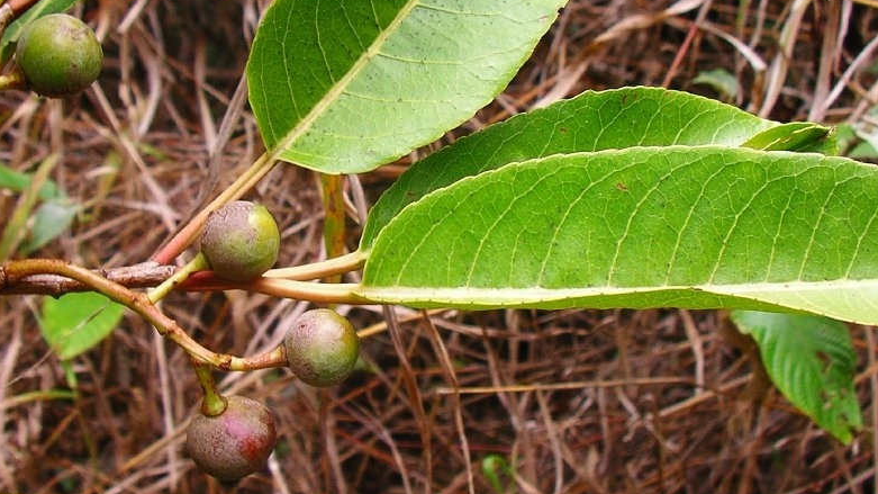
What is the longest measurement of the reddish green fruit at 232,440?
1.4cm.
How far do you reckon the large green leaf at 575,135 is from the reddish green fruit at 232,440?
[a] 3.3cm [b] 7.7cm [c] 5.0cm
b
